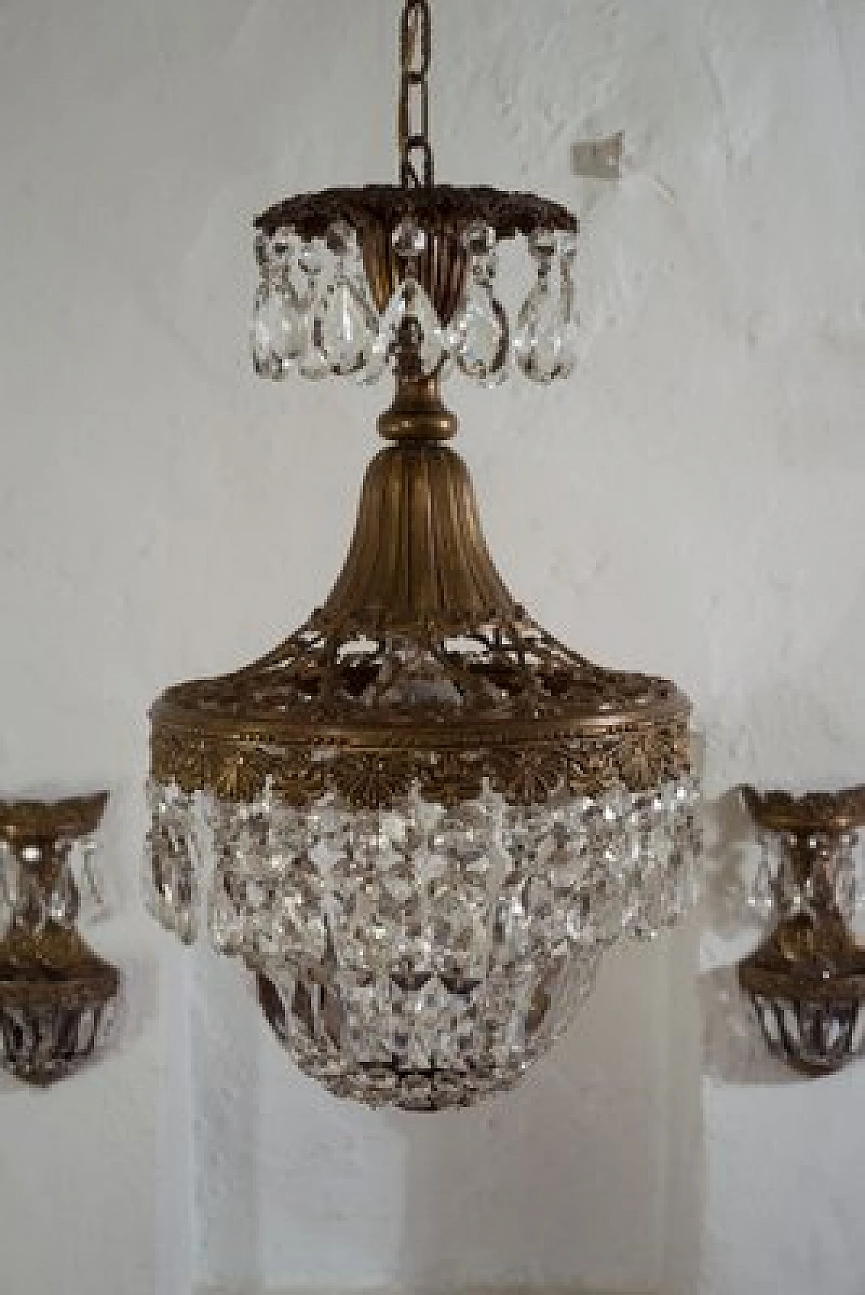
Q: I'm about to grab the glass prism pendant located at (480, 315). How wide is it? Report lengths in centimeters.
A: The glass prism pendant located at (480, 315): about 3 cm.
Q: Quick one: the ornate brass band located at (420, 764) or the upper crystal tier located at (411, 297), which is bigger?
A: The ornate brass band is the bigger object.
Q: Okay, and how long is the glass prism pendant located at (480, 315)? Report lengths in centimeters.
A: Roughly 9 cm at its longest.
Q: wondering how long the pierced brass rim located at (419, 207) is
Report lengths in centimeters.
A: Probably 17 cm.
